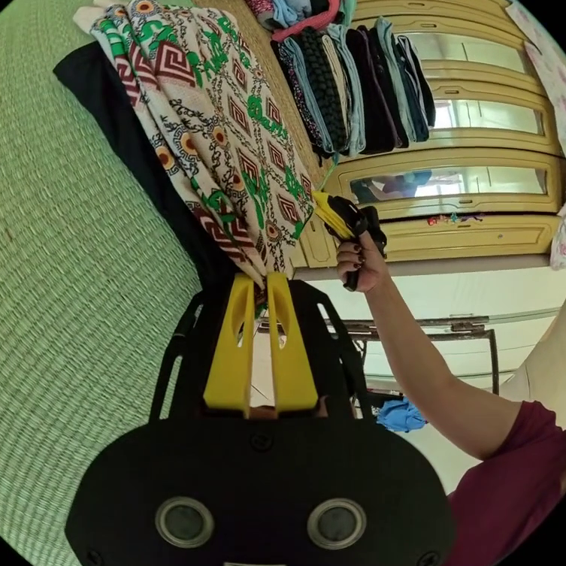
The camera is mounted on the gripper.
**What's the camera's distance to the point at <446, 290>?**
1.76 metres

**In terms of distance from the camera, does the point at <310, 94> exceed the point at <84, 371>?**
yes

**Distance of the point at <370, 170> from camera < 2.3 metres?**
yes

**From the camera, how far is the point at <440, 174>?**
1.22 metres

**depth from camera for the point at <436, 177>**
1.26 metres

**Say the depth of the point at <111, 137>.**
0.14 metres

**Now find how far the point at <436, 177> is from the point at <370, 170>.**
0.53 metres

